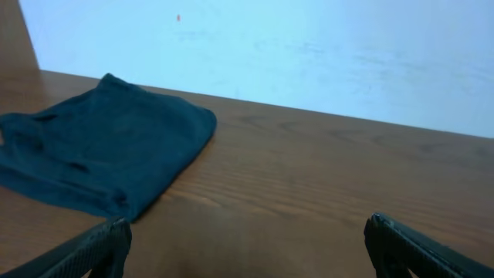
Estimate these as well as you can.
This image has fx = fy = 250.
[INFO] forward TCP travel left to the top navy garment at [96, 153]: 20.6 centimetres
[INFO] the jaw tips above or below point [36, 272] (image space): above
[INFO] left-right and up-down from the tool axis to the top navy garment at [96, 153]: 19.4 centimetres left, then 8.3 centimetres down
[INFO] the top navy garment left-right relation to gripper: left
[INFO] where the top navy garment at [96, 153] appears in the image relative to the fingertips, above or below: above
